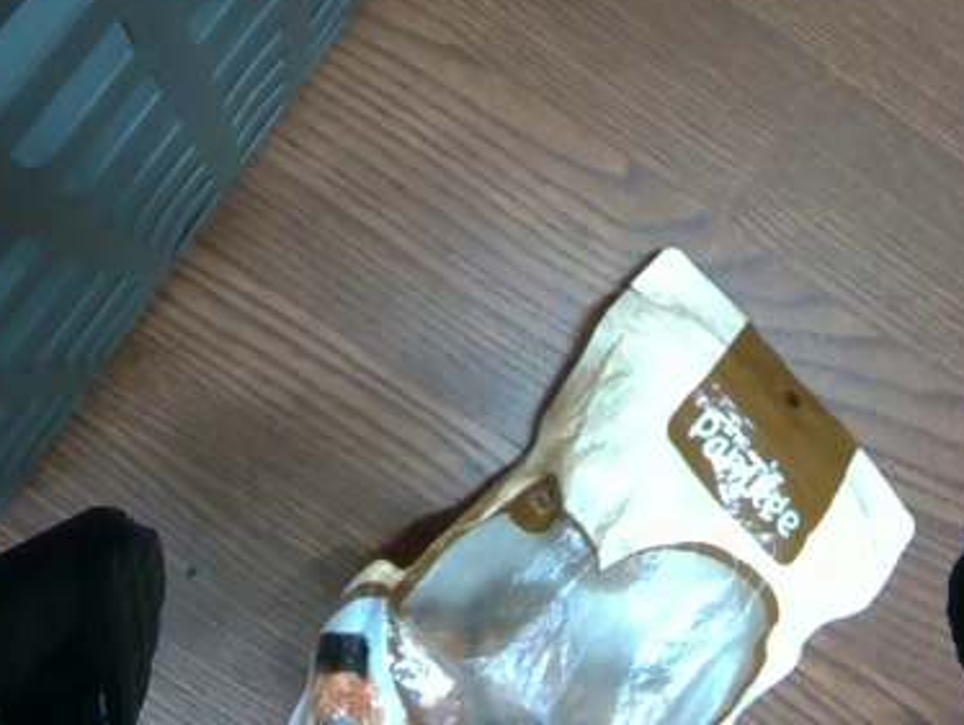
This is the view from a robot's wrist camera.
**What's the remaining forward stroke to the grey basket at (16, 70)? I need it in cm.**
4.2 centimeters.

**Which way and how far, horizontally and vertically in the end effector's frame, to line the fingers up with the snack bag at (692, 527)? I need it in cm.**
Right: 5.1 centimeters; down: 14.0 centimeters.

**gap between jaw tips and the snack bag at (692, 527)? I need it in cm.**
21.3 centimeters.

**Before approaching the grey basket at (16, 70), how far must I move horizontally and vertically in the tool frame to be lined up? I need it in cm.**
Left: 7.2 centimeters; up: 4.6 centimeters.

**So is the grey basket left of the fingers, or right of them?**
Left.

